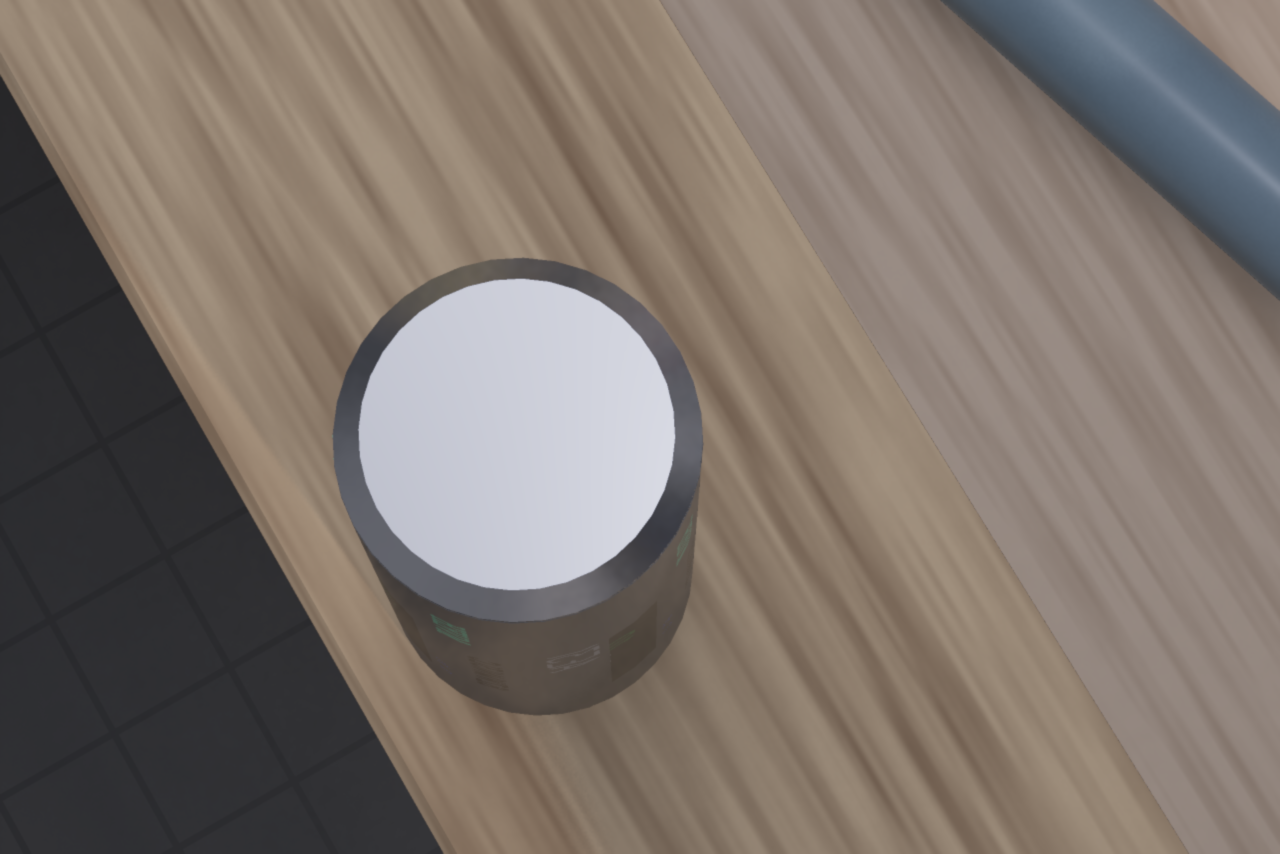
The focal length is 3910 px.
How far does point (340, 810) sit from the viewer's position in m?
1.466

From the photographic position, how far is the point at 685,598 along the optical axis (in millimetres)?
664

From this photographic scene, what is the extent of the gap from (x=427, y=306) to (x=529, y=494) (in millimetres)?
31

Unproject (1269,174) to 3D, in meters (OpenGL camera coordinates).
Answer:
(0.108, 0.043, -0.674)

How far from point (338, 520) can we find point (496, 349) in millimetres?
138

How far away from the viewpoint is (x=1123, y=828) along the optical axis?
68.0cm

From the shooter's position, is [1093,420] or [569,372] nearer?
[569,372]

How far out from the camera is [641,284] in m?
0.697

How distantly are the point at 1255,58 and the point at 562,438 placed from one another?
203mm

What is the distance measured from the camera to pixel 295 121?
703mm

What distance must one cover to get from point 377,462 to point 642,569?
0.133ft

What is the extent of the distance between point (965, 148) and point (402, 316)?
17.1 cm

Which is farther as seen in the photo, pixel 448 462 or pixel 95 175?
pixel 95 175

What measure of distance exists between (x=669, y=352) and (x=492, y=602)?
4.4cm

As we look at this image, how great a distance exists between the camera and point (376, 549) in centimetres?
55.6

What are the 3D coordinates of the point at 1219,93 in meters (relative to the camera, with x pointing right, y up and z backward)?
(0.100, 0.058, -0.677)

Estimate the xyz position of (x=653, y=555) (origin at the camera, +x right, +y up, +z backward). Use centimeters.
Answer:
(0.2, -1.8, -55.6)

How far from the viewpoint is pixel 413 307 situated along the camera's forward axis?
1.840 ft

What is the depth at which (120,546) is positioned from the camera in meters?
1.483

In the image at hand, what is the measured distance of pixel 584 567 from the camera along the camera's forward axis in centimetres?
55.3
